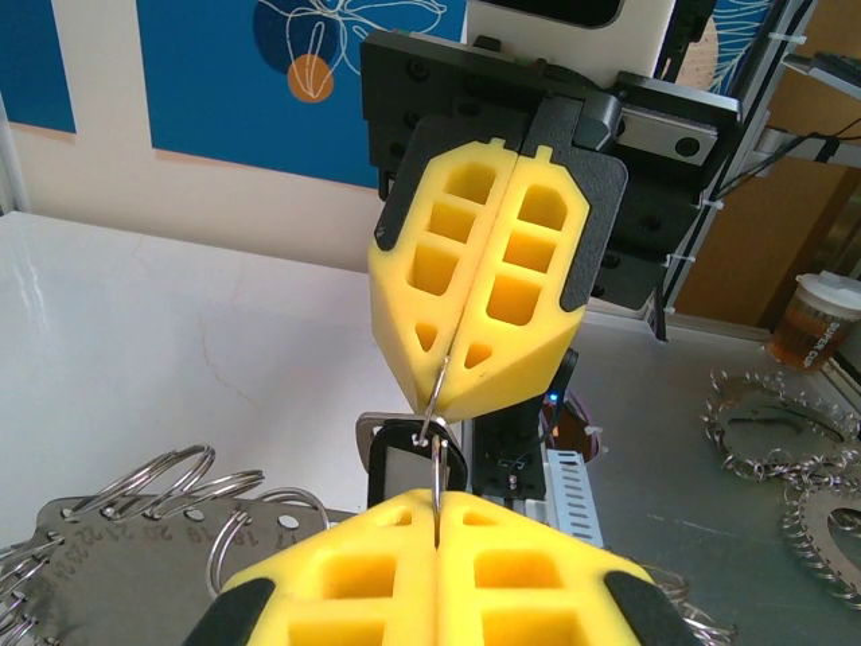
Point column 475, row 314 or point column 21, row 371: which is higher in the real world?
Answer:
Point column 475, row 314 is higher.
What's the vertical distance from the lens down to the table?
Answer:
The camera is at 0.390 m.
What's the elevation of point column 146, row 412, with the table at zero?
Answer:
Its height is 0.000 m.
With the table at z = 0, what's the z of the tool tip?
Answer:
I'd estimate 0.311 m.
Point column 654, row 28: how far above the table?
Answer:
Its height is 0.389 m.
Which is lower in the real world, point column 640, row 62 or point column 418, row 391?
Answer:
It's point column 418, row 391.
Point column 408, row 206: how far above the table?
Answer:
Its height is 0.346 m.
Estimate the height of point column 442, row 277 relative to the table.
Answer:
It's 0.333 m up.
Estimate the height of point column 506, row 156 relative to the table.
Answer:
Its height is 0.358 m.
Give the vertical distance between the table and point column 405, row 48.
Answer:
Its height is 0.374 m.
